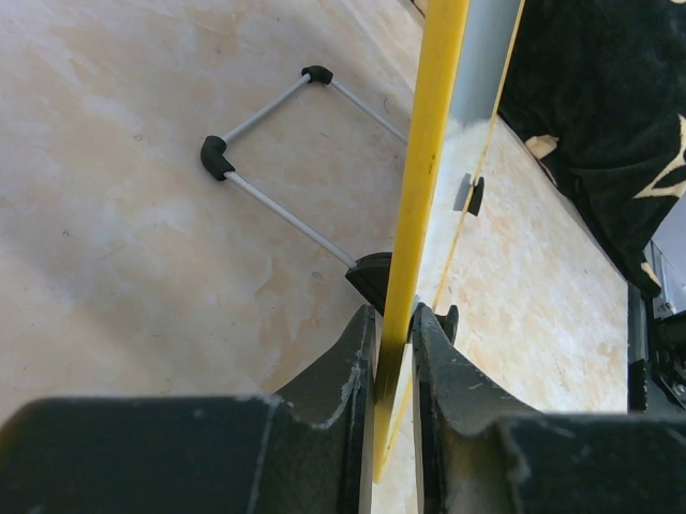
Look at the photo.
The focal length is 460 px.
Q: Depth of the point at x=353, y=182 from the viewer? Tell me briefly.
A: Depth: 12.5 in.
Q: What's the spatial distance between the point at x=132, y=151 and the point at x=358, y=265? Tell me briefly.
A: That's roughly 5.0 in.
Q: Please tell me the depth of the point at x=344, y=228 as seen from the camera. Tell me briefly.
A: 11.4 in or so.
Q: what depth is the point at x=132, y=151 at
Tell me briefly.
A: That's 8.8 in.
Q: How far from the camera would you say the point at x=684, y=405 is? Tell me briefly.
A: 18.9 in.
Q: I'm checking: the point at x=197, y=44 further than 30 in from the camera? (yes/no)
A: no
